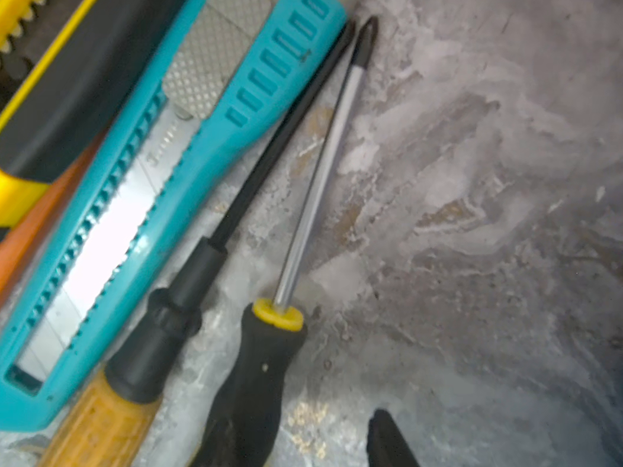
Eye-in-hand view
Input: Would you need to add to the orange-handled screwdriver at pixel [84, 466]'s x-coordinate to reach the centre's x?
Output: yes
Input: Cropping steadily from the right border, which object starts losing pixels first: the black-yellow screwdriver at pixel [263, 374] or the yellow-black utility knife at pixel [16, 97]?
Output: the black-yellow screwdriver
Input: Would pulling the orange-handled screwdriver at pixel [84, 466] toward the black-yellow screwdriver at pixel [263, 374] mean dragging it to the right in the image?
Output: yes
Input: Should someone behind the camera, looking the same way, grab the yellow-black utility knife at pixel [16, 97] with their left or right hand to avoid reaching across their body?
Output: left
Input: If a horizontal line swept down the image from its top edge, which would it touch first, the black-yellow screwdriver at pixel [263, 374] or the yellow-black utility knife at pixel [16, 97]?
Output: the yellow-black utility knife
